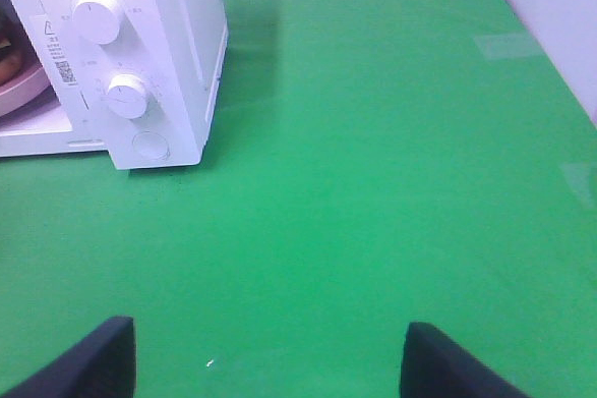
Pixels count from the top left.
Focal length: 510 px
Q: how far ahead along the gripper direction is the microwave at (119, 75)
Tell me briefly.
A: 36.8 centimeters more.
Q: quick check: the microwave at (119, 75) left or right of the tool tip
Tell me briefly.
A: That's left.
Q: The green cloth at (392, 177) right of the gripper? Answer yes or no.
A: yes
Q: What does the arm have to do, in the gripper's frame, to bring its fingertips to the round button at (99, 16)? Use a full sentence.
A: The fingertips need to go 12.7 centimeters left, 7.9 centimeters up and 33.2 centimeters forward.
